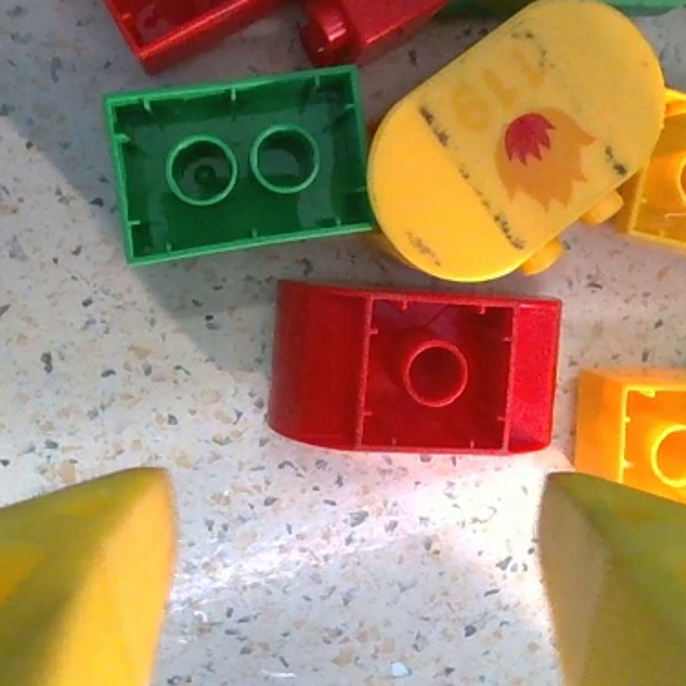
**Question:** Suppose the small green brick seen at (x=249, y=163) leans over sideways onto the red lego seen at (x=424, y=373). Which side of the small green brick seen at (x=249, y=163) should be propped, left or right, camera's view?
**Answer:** right

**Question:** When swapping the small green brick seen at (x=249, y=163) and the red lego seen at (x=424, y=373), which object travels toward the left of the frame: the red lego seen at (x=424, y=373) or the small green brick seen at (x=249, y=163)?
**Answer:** the red lego

